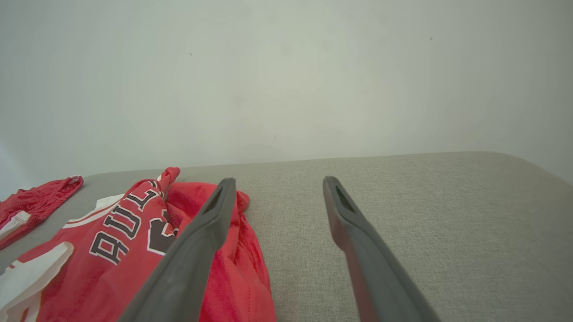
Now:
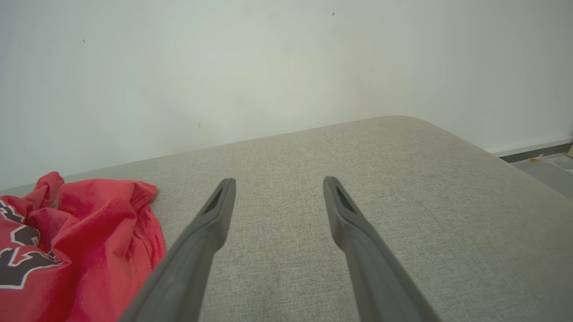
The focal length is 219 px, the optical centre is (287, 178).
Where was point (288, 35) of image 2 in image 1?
[380, 59]
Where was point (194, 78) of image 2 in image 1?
[280, 94]
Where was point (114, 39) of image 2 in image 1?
[218, 55]
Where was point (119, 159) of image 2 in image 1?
[201, 159]
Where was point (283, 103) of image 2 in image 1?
[361, 125]
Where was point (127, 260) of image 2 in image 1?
[239, 270]
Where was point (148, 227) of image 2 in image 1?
[245, 236]
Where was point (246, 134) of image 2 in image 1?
[319, 152]
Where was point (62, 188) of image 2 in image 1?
[172, 186]
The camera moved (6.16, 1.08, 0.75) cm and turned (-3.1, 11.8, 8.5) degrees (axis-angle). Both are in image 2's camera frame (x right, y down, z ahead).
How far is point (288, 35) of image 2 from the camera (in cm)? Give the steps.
Same point in image 1: (380, 59)
Lens distortion: small
With the camera's turn undone = (380, 59) rotated by (3.1, -11.8, -8.5) degrees = (314, 41)
Parallax in x = 314 - 288 = 26 px
Pixels from centre = 314 - 287 = 27 px
Depth = (focal length * move right - pixels from centre * move ahead) / parallax = (219 * 6.16 - 27 * 0.75) / 26 = (1349.04 - 20.25) / 26 = 1328.79 / 26 = 51.1 cm
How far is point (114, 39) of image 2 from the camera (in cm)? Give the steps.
Same point in image 1: (218, 55)
Lens distortion: too large to triangulate
Depth ≈ 47.0 cm
